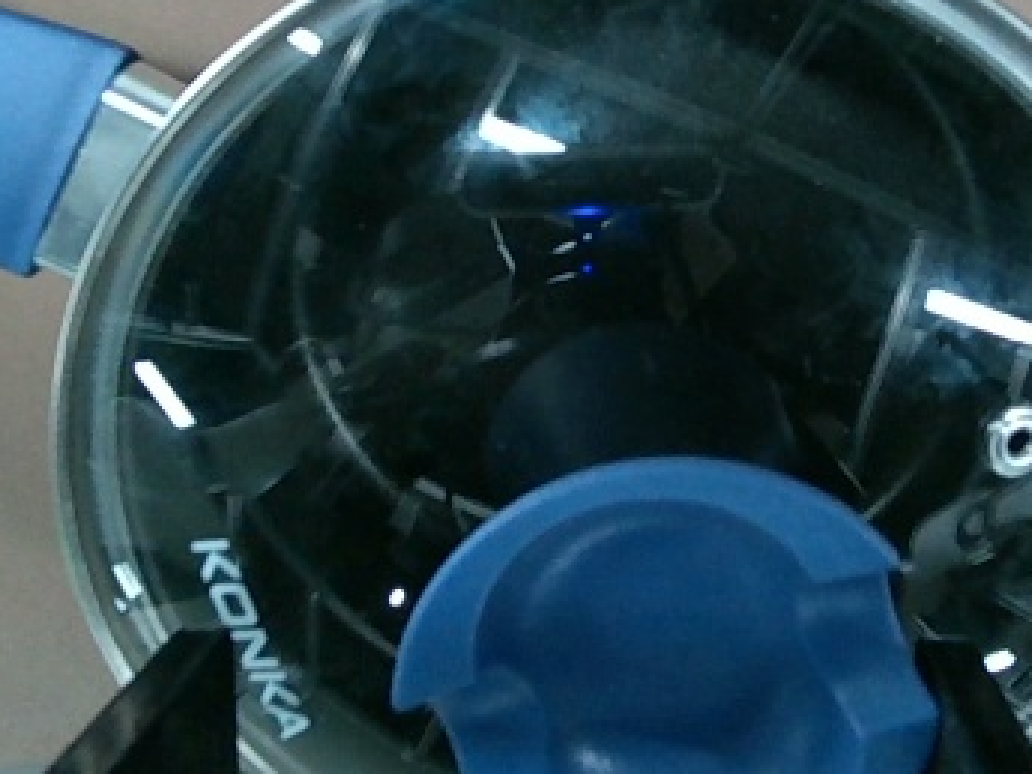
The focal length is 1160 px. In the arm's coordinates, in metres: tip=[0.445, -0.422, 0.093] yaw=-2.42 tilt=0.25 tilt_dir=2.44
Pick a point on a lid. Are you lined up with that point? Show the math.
Lid: pixel (731, 174)
Going straight down, the gripper lands at: (576, 657)
Error right in the image ≈ 0.024 m
Error up in the image ≈ 0.064 m
Image right, in the arm's axes = (cos(yaw), sin(yaw)) = (cos(-2.42), sin(-2.42)) = (-0.751, -0.661)
Image up, in the arm's axes = (-sin(yaw), cos(yaw)) = (0.661, -0.751)
Move = error right * image right + error up * image up = 0.024 * (-0.751, -0.661) + 0.064 * (0.661, -0.751) = (0.024, -0.064) m
Target = tip + move = (0.445, -0.422) + (0.024, -0.064) = (0.469, -0.486) m
Distance to move = sqrt(0.024^2 + (-0.064)^2) = 0.068 m
Lined up (within 0.02 m)? 0.068 >= 0.02, so no
